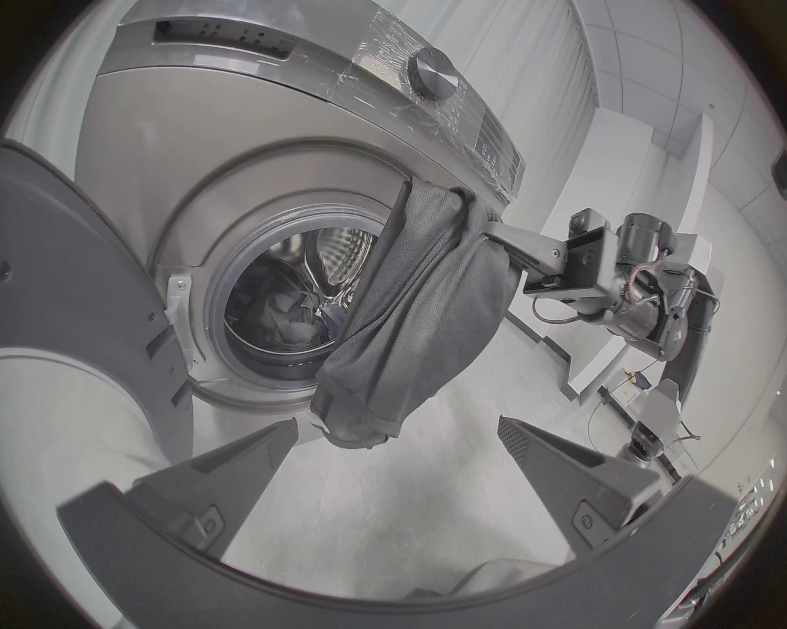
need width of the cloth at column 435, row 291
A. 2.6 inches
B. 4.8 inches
B
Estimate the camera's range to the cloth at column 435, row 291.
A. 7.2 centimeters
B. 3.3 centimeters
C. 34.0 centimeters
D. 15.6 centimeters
D
